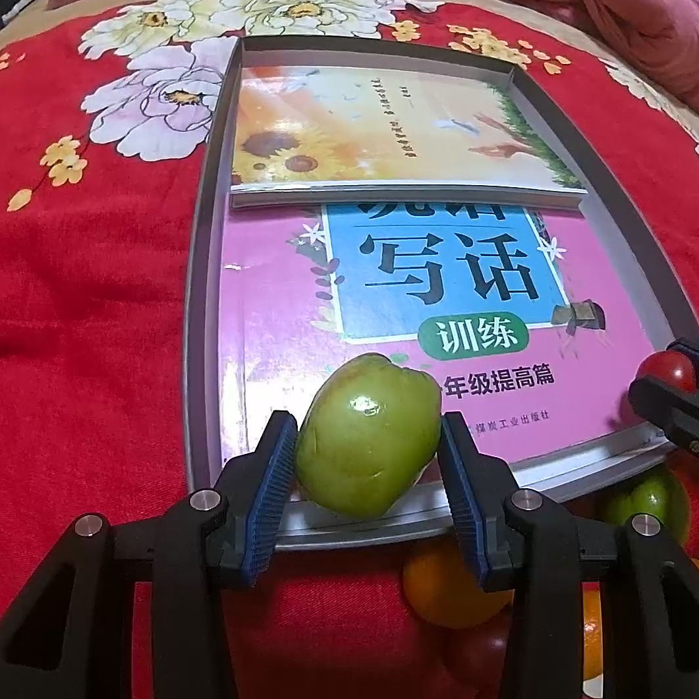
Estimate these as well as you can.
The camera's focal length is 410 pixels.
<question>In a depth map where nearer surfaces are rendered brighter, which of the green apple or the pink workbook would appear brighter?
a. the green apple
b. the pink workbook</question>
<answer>a</answer>
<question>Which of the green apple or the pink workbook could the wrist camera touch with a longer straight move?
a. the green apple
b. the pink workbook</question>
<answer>b</answer>
